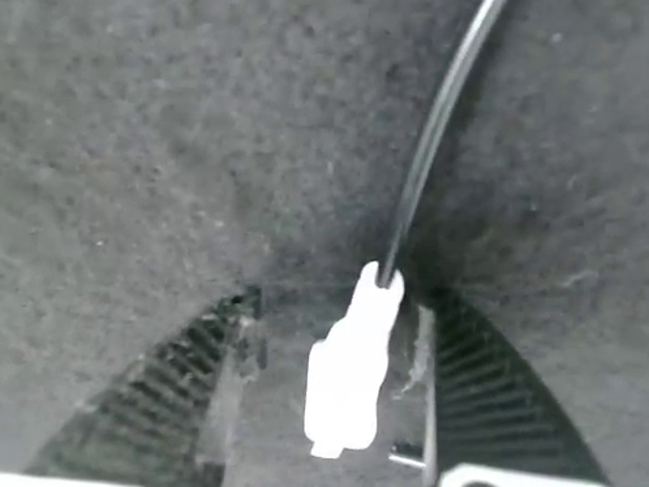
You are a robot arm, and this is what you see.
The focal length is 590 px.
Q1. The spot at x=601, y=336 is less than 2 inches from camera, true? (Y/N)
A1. N

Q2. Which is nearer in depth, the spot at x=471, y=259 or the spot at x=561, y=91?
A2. the spot at x=561, y=91

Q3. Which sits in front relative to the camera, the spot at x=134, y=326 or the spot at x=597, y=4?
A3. the spot at x=597, y=4

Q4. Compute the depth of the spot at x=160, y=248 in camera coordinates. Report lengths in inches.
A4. 4.5 inches

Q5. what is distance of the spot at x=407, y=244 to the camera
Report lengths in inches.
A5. 4.0 inches

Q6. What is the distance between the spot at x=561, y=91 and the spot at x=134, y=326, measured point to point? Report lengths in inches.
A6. 4.1 inches

